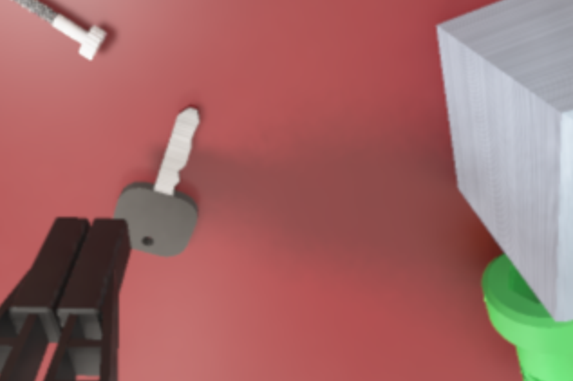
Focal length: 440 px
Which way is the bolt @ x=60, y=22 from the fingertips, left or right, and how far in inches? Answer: Probably 0.3 inches left.
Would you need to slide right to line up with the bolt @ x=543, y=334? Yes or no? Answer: yes
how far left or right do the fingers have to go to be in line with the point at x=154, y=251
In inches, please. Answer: Probably 0.2 inches right.
